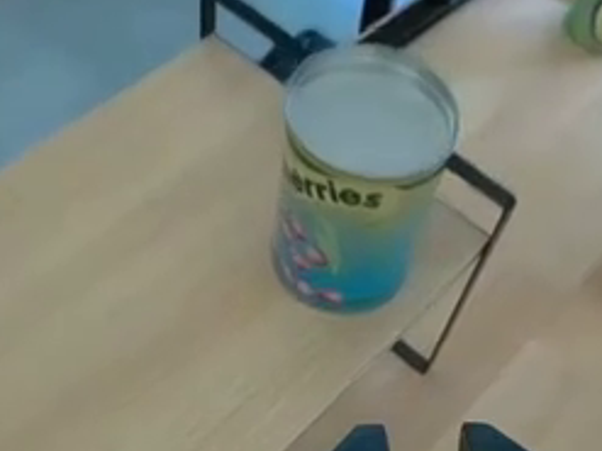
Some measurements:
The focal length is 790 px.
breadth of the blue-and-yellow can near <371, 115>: 5.9 centimetres.
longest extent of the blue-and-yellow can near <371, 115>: 11.3 centimetres.
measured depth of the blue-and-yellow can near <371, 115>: 30.1 centimetres.
